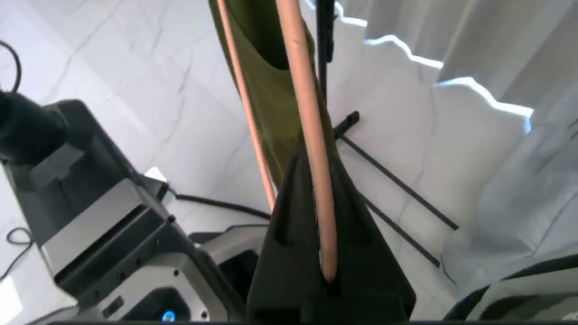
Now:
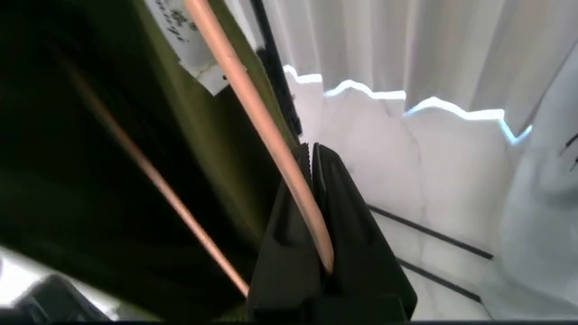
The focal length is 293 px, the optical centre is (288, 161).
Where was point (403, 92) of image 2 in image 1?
[441, 63]
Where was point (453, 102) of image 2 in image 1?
[487, 88]
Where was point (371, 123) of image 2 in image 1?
[400, 83]
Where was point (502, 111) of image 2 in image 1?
[532, 110]
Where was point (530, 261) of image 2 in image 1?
[500, 210]
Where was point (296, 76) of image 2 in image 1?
[342, 15]
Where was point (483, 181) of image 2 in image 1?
[485, 169]
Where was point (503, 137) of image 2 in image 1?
[521, 133]
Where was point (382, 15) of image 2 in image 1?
out of view
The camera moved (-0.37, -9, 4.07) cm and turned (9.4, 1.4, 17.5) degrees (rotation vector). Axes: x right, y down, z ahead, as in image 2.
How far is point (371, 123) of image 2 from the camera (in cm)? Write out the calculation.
Match in image 1: (400, 83)
Lens distortion: small
With the camera's turn undone = (400, 83) rotated by (-9.4, -1.4, -17.5) degrees = (368, 105)
Disparity in y = 105 - 123 = -18 px
Pixels from centre = 105 - 161 = -56 px
Depth = (focal length * move down - pixels from centre * move ahead) / disparity = (293 * (-9) - (-56) * 4.07) / (-18) = (-2637 - (-227.92)) / (-18) = -2409.08 / (-18) = 133.8 cm
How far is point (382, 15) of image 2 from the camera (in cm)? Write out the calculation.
Match in image 1: out of view, so can't triangulate
Depth: about 107.0 cm
